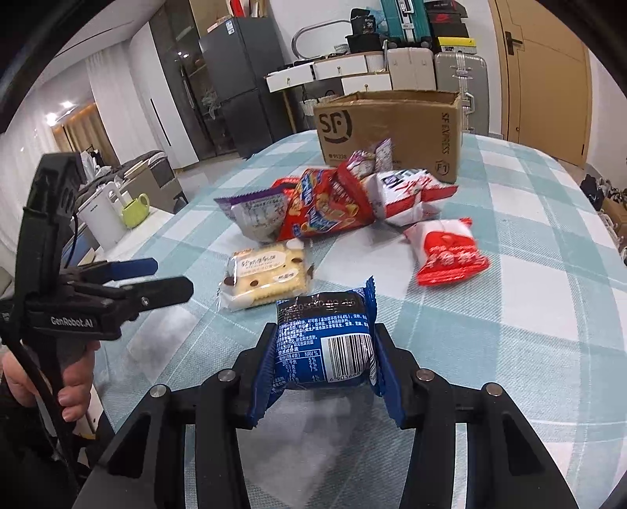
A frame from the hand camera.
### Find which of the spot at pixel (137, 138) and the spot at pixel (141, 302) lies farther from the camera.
the spot at pixel (137, 138)

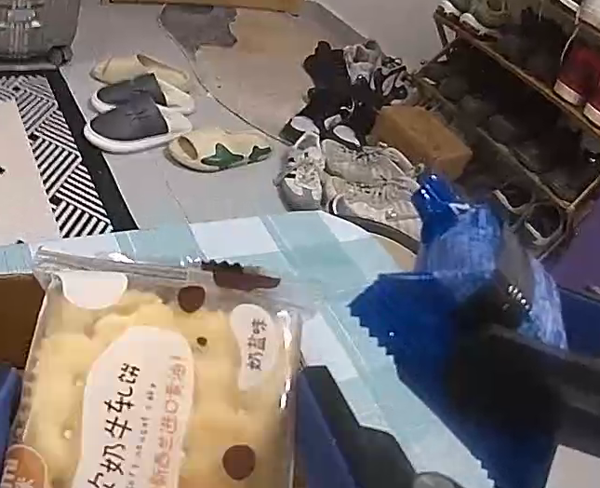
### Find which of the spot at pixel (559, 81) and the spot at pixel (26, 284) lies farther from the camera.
the spot at pixel (559, 81)

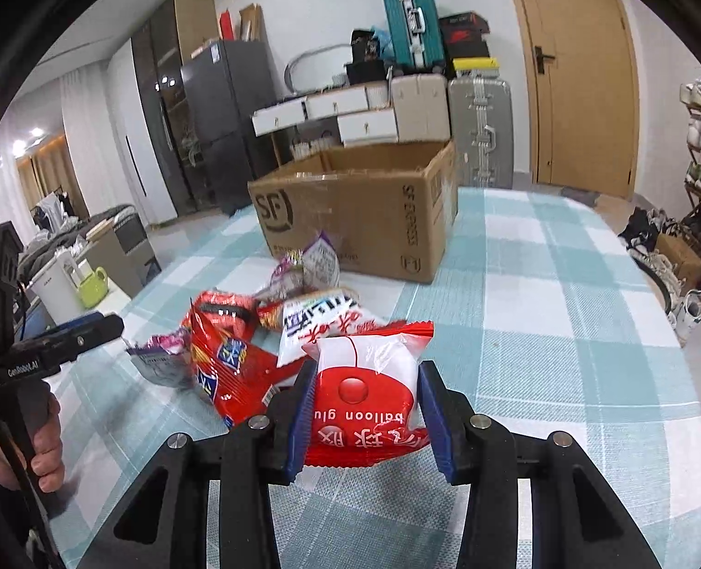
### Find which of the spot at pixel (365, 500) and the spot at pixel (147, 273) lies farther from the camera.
the spot at pixel (147, 273)

